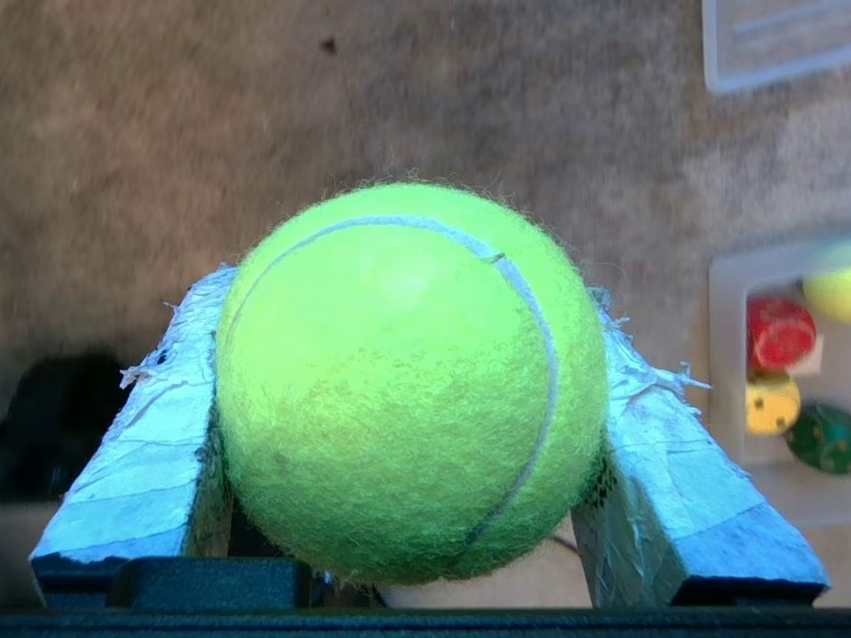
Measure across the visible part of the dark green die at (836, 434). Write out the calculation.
True size ≈ 6.6 cm
Edges: (816, 470), (849, 412)
Size in pixels = √((849 - 816)² + (470 - 412)²) = 67 px
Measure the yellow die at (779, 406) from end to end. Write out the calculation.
True size ≈ 5.0 cm
Edges: (745, 406), (800, 406)
Size in pixels = 800 - 745 = 55 px
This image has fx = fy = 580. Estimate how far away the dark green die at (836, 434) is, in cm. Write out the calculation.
Depth = focal length × true size / size in pixels = 580 × 6.6 / 67 = 57.1 cm
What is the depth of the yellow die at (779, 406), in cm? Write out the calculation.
Depth = focal length × true size / size in pixels = 580 × 5.0 / 55 = 52.7 cm
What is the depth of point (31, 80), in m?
0.506
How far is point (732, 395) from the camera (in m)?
0.521
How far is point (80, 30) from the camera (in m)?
0.485
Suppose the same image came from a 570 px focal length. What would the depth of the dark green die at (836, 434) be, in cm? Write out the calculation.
Depth = focal length × true size / size in pixels = 570 × 6.6 / 67 = 56.1 cm
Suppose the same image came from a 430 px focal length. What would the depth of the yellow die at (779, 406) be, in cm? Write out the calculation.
Depth = focal length × true size / size in pixels = 430 × 5.0 / 55 = 39.1 cm
